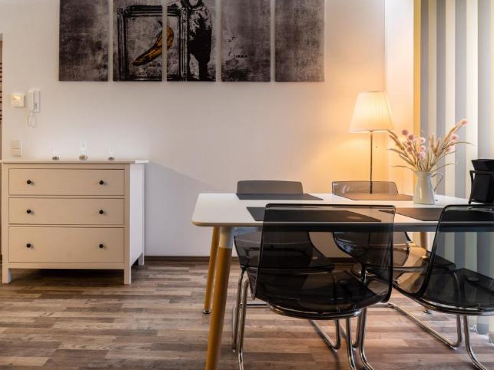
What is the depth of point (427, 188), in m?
1.955
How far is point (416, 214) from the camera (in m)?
1.676
